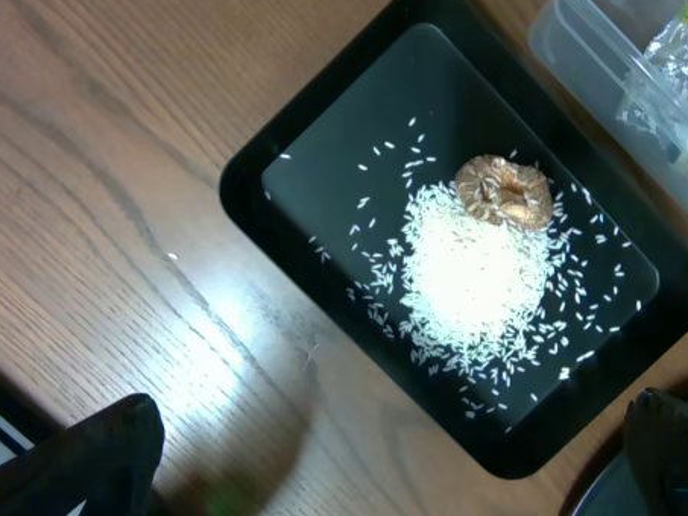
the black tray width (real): 19.6 cm
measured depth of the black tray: 32.1 cm
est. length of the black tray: 27.9 cm
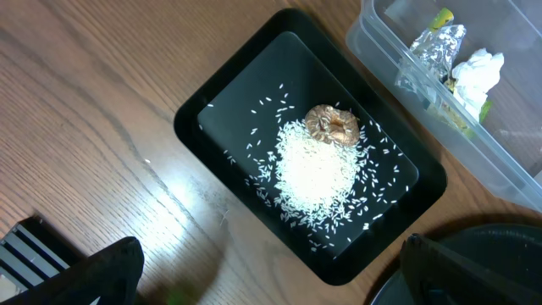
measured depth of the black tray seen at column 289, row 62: 32.2 cm
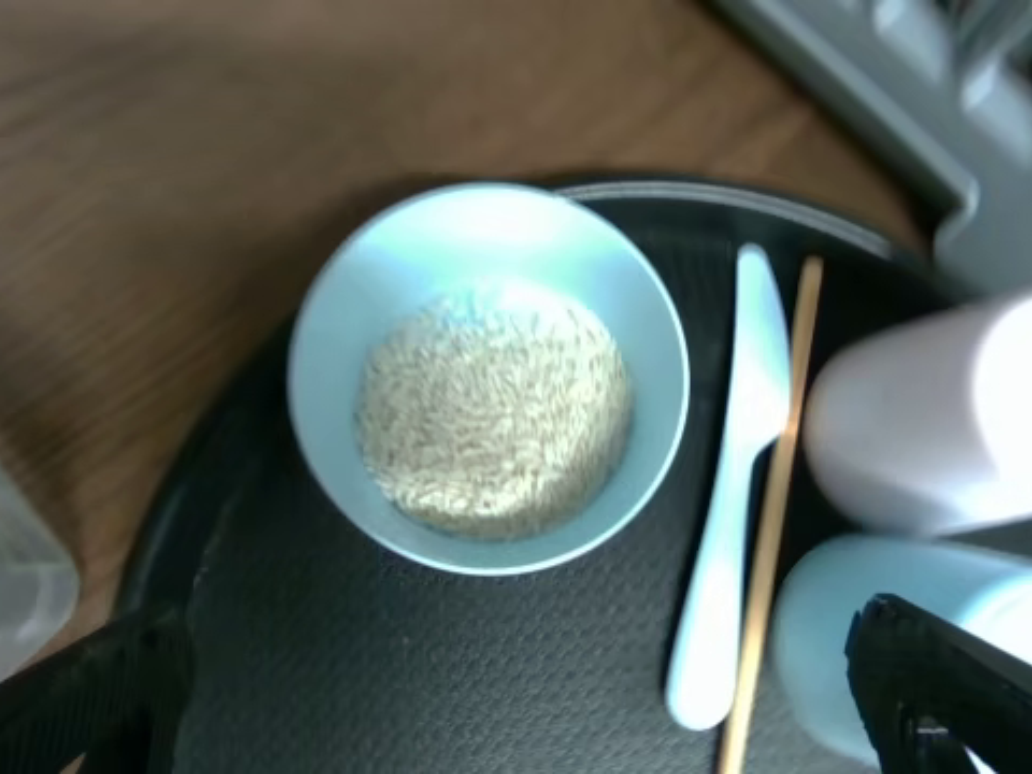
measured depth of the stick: 26.5 cm
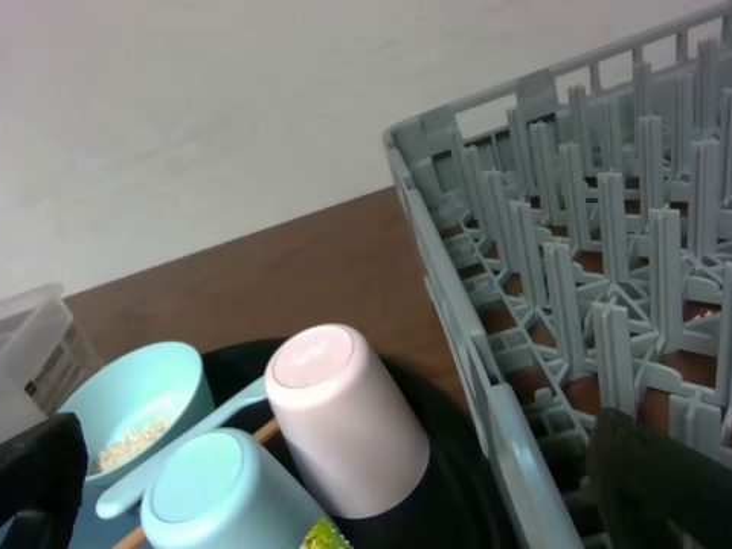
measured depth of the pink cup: 24.2 cm
